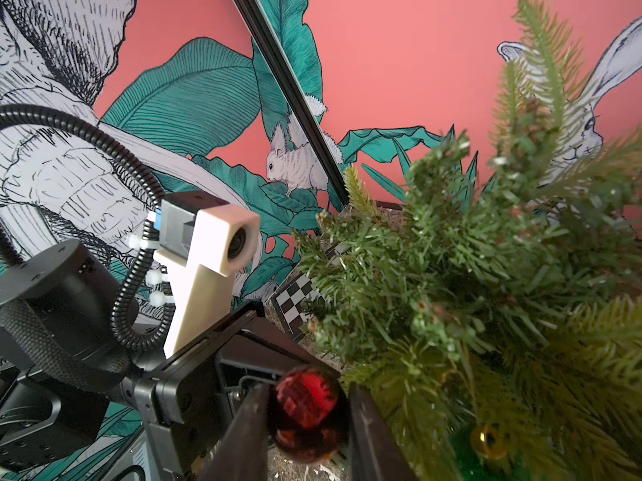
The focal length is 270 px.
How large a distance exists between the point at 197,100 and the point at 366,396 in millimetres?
642

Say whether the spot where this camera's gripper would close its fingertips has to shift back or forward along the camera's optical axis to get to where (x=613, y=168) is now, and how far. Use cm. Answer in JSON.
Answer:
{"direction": "forward", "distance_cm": 3.2}

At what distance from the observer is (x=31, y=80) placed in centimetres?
40.8

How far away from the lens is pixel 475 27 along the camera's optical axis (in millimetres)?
384

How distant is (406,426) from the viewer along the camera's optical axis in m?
0.090

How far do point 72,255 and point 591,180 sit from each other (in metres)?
0.262

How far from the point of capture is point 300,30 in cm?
56.7

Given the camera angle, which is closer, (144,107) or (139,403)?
(139,403)

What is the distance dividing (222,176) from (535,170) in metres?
0.629

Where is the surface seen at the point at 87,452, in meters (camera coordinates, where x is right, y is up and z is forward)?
(-0.540, -0.456, 0.573)

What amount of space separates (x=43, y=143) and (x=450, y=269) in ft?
2.078

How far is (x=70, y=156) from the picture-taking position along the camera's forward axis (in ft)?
1.490

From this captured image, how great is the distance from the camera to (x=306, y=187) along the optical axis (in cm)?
79.2

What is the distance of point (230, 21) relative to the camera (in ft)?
1.894

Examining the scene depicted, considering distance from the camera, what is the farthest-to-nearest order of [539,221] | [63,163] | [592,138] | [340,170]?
[340,170]
[63,163]
[592,138]
[539,221]

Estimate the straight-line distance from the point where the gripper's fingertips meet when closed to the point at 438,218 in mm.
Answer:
84

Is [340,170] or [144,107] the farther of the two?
[340,170]

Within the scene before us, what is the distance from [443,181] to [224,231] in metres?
0.088

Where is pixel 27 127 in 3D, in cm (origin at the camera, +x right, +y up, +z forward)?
(-48.2, 17.3, 41.5)

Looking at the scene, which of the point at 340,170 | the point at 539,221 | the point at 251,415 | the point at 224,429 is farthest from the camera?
the point at 340,170

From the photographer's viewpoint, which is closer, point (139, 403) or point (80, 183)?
point (139, 403)

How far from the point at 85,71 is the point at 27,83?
8.4 cm

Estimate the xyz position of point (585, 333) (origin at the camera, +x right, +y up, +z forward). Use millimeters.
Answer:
(105, -35, 114)

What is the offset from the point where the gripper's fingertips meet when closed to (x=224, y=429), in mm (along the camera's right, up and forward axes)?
(-44, -37, 39)

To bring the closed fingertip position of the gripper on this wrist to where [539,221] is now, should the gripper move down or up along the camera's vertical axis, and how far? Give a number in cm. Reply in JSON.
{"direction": "up", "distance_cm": 5.9}

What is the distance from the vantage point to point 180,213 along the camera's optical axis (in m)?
0.113

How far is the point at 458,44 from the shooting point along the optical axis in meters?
0.410
